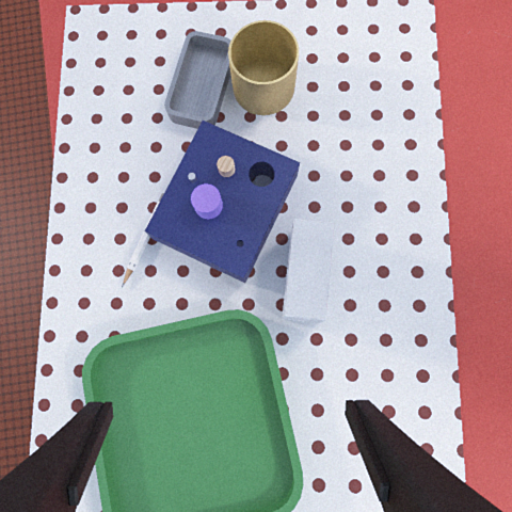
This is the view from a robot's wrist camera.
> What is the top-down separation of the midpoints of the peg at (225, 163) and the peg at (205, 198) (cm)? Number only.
3
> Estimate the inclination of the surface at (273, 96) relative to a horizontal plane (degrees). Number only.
90
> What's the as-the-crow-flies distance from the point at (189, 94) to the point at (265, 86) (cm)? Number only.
9
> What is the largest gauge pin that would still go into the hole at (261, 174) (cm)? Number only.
2
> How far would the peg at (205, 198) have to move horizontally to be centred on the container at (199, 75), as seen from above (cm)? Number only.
13
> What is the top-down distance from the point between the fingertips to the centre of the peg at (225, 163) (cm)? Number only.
16
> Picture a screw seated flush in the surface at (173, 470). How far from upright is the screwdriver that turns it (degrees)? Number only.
0
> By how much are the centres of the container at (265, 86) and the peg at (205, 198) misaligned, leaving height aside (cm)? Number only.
13
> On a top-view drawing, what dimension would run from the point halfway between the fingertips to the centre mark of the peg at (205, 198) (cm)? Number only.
13
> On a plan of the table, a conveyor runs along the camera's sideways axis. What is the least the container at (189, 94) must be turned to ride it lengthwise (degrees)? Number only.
75
